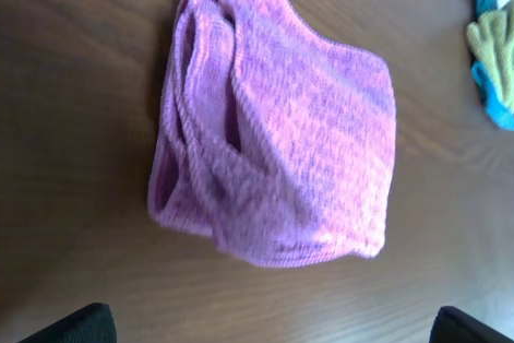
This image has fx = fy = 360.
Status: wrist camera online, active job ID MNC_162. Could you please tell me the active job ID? The active job ID is MNC_162.
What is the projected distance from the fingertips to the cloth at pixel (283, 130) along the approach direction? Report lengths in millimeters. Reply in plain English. Approximately 65 mm.
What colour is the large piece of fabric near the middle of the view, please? It is purple, with a pinkish tint where the light catches it.
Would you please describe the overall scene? A crumpled, folded purple cloth lies on a brown wooden surface. Part of a blurry pale green and bright blue item shows in the top right corner. Two dark gripper tips poke in along the bottom edge.
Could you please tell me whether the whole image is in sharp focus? No, the image is rather soft, and the items in the top right corner are especially blurry.
